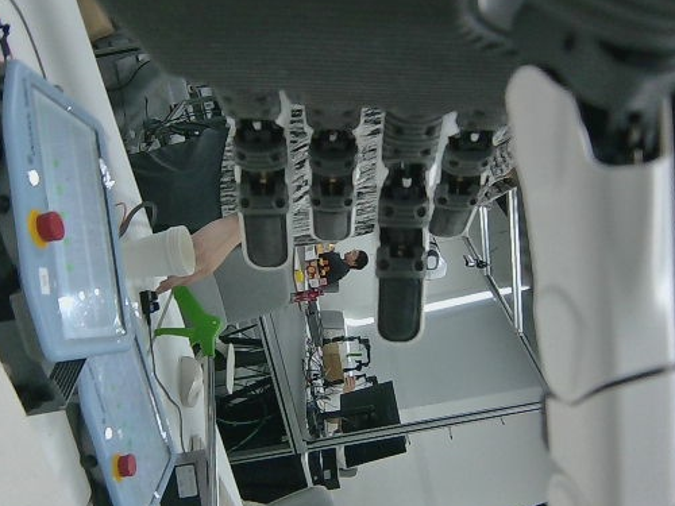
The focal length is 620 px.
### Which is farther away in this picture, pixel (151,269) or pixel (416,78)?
pixel (151,269)

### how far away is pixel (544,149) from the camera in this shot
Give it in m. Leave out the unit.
0.08

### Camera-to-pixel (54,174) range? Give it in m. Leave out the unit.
0.66

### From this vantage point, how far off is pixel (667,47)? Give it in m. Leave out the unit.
0.06

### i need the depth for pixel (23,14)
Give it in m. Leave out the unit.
0.86

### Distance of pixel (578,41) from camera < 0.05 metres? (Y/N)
N

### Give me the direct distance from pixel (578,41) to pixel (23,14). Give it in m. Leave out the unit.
0.96

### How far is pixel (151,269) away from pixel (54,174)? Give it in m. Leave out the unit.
0.33

